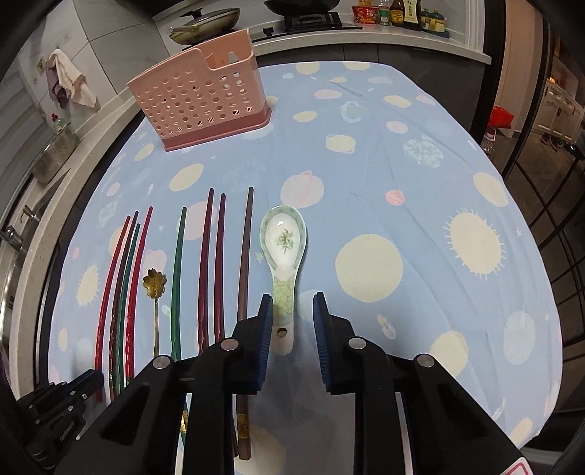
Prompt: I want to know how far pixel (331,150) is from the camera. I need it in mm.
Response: Approx. 231 mm

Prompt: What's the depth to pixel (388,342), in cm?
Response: Approx. 13.2 cm

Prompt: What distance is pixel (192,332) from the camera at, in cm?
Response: Approx. 15.8 cm

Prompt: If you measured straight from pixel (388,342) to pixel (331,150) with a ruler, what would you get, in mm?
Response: Approx. 197 mm

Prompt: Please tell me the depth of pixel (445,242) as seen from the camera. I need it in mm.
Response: Approx. 158 mm

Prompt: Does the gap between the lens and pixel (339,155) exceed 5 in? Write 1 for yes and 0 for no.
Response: 1

